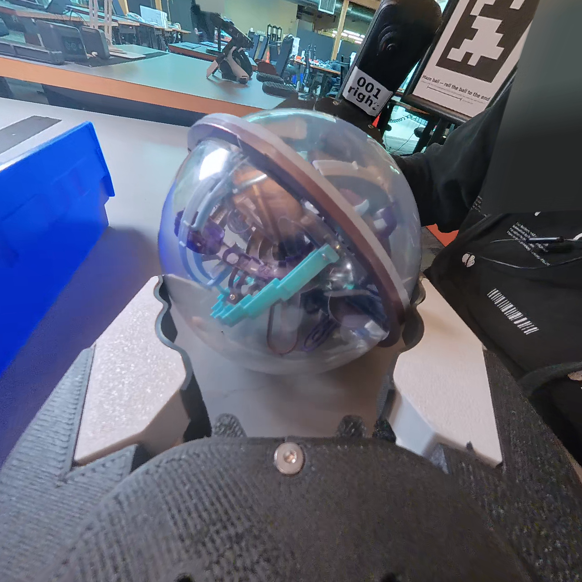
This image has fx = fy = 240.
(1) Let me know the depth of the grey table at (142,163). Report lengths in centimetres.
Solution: Around 40.7 centimetres.
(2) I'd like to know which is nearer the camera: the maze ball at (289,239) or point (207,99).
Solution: The maze ball at (289,239) is closer to the camera.
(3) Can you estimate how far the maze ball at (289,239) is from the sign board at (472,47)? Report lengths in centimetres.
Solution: Roughly 85.2 centimetres in a straight line.
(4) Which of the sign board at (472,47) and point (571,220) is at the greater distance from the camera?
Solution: Looks like the sign board at (472,47).
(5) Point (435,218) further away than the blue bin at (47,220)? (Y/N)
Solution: Y
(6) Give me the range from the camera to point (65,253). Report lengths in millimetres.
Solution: Close to 200 millimetres.
